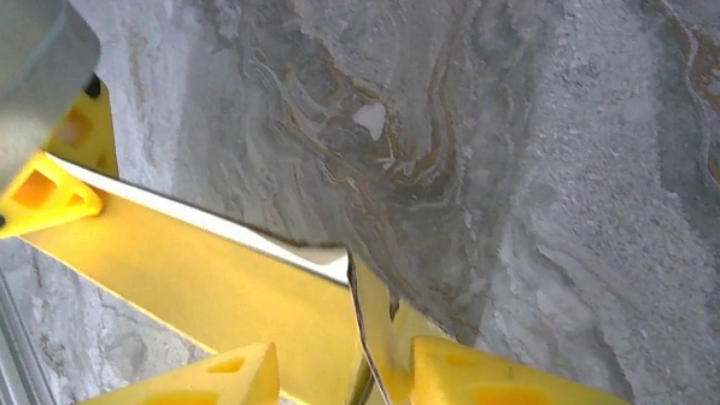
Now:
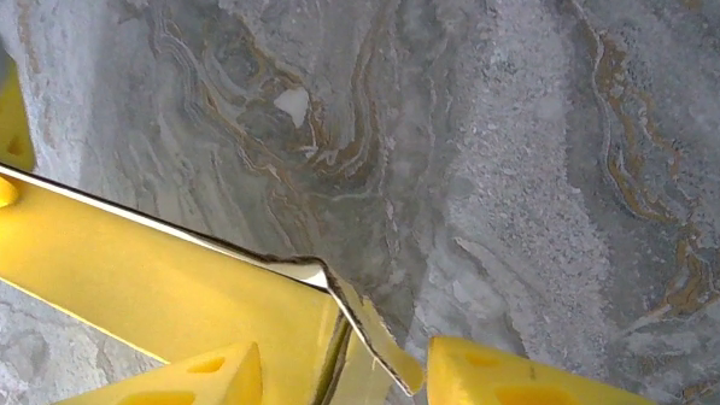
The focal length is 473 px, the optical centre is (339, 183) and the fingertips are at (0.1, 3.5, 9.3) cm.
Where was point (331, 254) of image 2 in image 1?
[409, 264]
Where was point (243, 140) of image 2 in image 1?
[323, 154]
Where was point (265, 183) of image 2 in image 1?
[344, 195]
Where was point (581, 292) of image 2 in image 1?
[684, 305]
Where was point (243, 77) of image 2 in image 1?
[323, 96]
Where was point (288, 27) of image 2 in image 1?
[366, 46]
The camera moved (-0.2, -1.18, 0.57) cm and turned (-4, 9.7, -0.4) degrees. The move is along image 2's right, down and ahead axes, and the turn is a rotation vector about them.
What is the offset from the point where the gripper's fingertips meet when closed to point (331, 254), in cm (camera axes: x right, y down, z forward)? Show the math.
Match in image 1: (409, 264)
Lens distortion: small
With the camera's turn undone = (409, 264) rotated by (4, -9.7, 0.4) degrees = (328, 230)
Shift in y = 230 - 254 = -24 px
Pixels from centre = 230 - 183 = 47 px
Depth = (focal length * move down - pixels from centre * move ahead) / shift = (473 * (-1.18) - 47 * 0.57) / (-24) = (-558.14 - 26.79) / (-24) = -584.93 / (-24) = 24.4 cm
Right of the camera = (x - centre x) * depth / focal length = (331 - 339) * 24.4 / 473 = -0.4 cm
Down from the camera = (y - centre y) * depth / focal length = (254 - 183) * 24.4 / 473 = 3.7 cm
Offset = (right, down, depth) - fingertips = (-0.4, 3.7, 24.4) - (0.1, 3.5, 9.3) = (-0.5, 0.2, 15.1) cm
Between the fingers? no
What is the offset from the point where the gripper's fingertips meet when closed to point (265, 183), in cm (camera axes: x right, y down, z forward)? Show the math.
Match in image 1: (344, 195)
Lens distortion: small
With the camera's turn undone = (344, 195) rotated by (4, -9.7, 0.4) degrees = (263, 162)
Shift in y = 162 - 183 = -21 px
Pixels from centre = 162 - 183 = -21 px
Depth = (focal length * move down - pixels from centre * move ahead) / shift = (473 * (-1.18) - (-21) * 0.57) / (-21) = (-558.14 - (-11.97)) / (-21) = -546.17 / (-21) = 26.0 cm
Right of the camera = (x - centre x) * depth / focal length = (265 - 339) * 26.0 / 473 = -4.1 cm
Down from the camera = (y - centre y) * depth / focal length = (183 - 183) * 26.0 / 473 = 0.0 cm
Offset = (right, down, depth) - fingertips = (-4.1, 0.0, 26.0) - (0.1, 3.5, 9.3) = (-4.2, -3.5, 16.7) cm
Between the fingers? no
